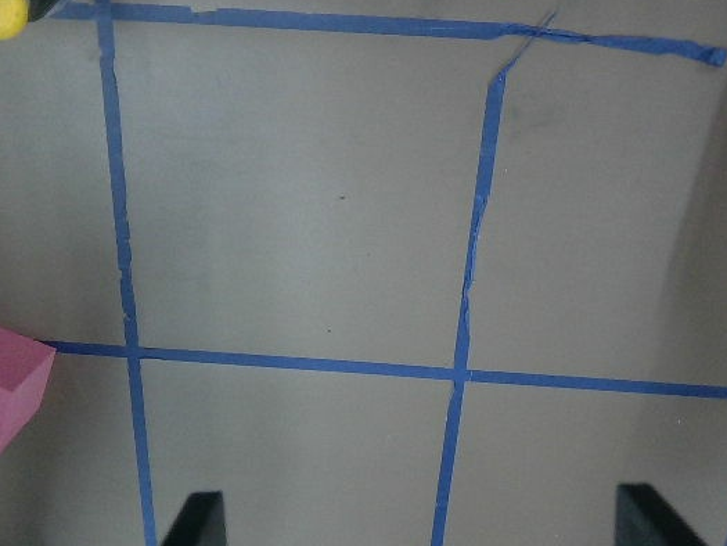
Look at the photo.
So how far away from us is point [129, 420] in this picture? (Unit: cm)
I'd estimate 50.2 cm.
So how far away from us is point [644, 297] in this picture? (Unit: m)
Roughly 0.441 m.
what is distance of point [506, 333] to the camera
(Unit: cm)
45.7 cm.
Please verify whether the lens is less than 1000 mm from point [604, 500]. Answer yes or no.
Yes
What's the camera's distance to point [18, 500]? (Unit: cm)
About 54.0 cm from the camera.
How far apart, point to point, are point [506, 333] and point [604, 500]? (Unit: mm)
Best guess: 170 mm.
